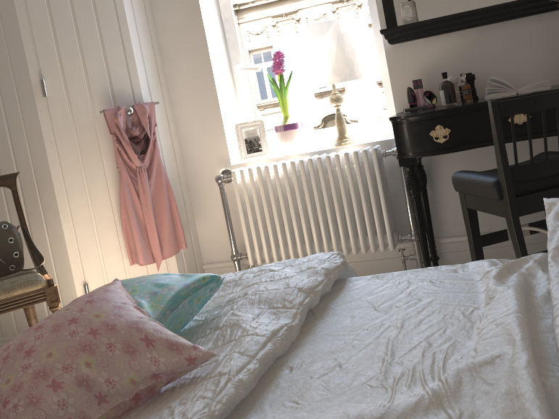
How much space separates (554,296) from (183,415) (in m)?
0.69

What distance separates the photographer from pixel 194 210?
3665 mm

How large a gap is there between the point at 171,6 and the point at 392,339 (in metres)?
2.69

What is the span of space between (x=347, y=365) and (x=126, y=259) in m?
2.31

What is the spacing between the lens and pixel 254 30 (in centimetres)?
358

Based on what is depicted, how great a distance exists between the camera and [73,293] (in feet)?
10.6

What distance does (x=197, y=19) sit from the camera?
3410mm

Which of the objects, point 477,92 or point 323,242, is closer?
point 477,92

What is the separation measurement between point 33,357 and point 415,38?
245 centimetres

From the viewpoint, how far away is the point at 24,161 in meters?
3.18

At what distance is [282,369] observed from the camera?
1244 mm

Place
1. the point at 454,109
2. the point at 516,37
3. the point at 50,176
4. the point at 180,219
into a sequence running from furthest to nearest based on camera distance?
the point at 180,219 > the point at 50,176 > the point at 516,37 > the point at 454,109

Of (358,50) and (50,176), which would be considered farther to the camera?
(358,50)

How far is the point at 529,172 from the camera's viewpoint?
210cm

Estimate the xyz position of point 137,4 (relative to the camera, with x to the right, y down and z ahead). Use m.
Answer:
(-0.76, -1.10, 3.34)

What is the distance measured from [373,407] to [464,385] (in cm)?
14

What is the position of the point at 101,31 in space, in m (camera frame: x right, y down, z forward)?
(-0.91, -0.90, 3.19)

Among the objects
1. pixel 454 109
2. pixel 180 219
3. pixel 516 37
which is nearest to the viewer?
pixel 454 109

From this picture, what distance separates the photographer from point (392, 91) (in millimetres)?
3156

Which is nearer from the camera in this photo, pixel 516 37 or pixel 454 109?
pixel 454 109

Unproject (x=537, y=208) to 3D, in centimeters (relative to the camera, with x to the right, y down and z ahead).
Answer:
(88, 0, 216)

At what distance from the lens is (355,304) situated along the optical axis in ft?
4.98

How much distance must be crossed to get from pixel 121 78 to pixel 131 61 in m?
0.11
